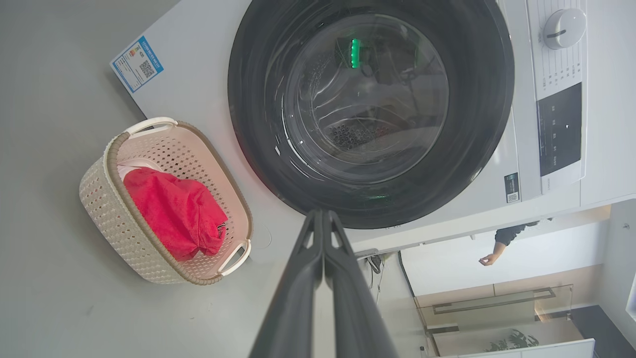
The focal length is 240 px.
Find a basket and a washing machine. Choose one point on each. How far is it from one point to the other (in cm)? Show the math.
Basket: at (173, 144), depth ≈ 39.0 cm
Washing machine: at (387, 111), depth ≈ 39.8 cm
Gap across the image ≈ 35.3 cm
Depth gap = 39.8 − 39.0 = 0.8 cm
Distance = √(gap across the image² + depth gap²) = √(35.3² + 0.8²) = 35.3 cm
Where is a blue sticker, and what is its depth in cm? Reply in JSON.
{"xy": [137, 65], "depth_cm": 39.8}
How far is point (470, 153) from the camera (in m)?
0.363
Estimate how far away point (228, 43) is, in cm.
35.8
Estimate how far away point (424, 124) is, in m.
0.389
